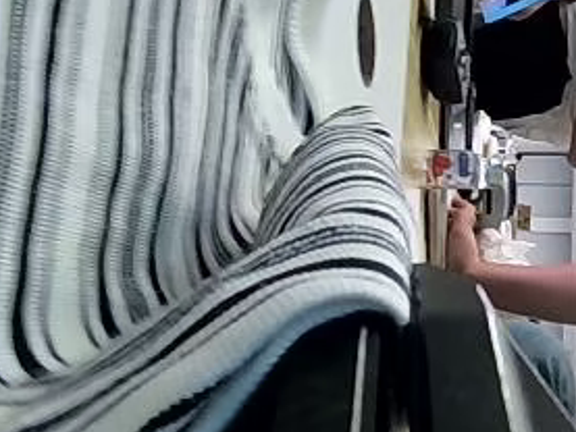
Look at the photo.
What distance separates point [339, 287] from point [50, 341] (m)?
Looks like 0.071 m.

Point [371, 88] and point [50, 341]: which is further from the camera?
Point [371, 88] lies farther out.

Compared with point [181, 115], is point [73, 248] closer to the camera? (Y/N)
Y

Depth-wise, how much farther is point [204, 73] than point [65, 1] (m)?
0.038 m, approximately.

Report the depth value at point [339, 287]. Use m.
Roughly 0.073 m from the viewpoint.

